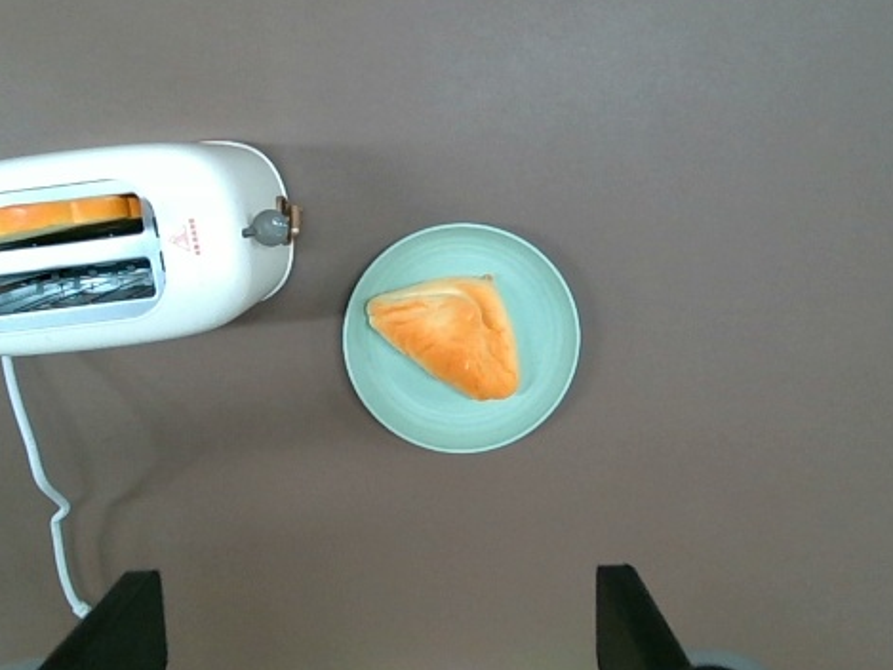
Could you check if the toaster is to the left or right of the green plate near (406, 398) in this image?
left
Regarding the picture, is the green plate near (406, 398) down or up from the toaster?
down
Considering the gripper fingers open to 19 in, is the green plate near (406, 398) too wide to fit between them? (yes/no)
no
